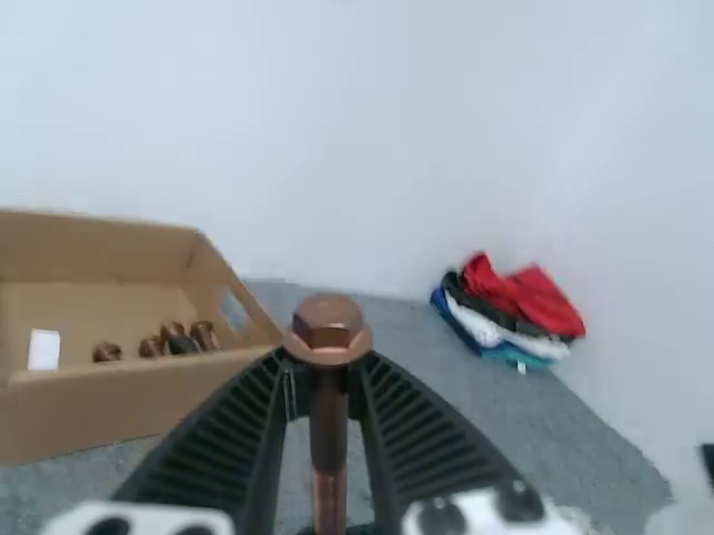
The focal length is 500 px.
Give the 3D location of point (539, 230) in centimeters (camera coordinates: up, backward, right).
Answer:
(6.2, -83.9, 30.6)

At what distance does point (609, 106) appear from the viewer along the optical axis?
0.76 m

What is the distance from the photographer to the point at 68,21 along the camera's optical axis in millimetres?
390

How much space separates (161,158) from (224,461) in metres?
0.45

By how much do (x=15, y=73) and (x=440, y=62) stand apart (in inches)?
16.44

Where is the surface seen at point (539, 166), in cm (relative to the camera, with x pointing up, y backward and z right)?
(15.3, -76.4, 27.9)

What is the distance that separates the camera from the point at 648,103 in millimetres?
716

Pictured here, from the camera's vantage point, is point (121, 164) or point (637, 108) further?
point (637, 108)

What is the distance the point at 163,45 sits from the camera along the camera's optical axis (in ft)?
1.42

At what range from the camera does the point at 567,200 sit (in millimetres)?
803

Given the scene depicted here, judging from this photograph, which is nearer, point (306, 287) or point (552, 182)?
point (306, 287)

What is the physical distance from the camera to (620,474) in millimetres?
596

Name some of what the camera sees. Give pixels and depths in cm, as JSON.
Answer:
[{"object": "copper bolt", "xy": [326, 414], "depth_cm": 12.7}]

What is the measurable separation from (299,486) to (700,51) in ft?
2.41

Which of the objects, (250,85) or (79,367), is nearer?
(79,367)

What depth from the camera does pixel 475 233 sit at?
0.78 meters

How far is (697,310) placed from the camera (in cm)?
64.4

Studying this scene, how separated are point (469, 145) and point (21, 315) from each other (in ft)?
1.75
